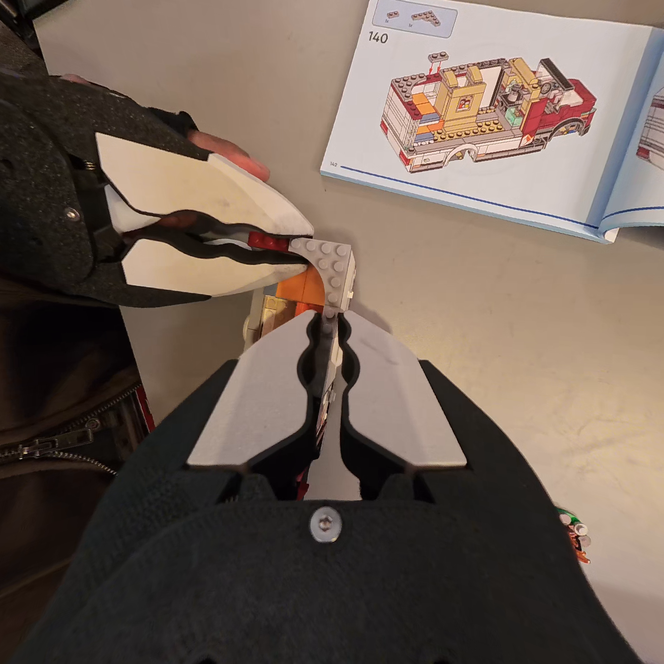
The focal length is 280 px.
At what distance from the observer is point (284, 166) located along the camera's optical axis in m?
0.209

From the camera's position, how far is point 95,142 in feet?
0.357

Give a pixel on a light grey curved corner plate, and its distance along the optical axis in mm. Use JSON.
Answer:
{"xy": [329, 264], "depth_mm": 143}

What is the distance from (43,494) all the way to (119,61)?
1.047 ft

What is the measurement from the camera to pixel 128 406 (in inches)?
8.89

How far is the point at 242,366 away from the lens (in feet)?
0.304

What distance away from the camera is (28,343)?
7.16 inches

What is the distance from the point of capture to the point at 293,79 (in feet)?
0.675

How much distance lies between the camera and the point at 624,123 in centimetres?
17.2

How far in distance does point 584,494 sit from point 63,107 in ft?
1.121

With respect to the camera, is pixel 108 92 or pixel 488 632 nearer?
pixel 488 632

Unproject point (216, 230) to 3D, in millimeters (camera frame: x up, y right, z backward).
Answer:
(79, -90, -218)

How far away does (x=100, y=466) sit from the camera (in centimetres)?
19.1

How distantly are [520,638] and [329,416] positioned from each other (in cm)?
17.6

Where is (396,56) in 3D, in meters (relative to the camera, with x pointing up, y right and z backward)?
(0.190, 0.045, -0.192)

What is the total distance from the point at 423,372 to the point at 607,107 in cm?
22.5

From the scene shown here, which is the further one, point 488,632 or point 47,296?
point 47,296

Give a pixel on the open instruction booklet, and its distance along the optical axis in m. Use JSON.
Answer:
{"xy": [485, 118], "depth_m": 0.185}

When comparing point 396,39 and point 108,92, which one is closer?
point 108,92
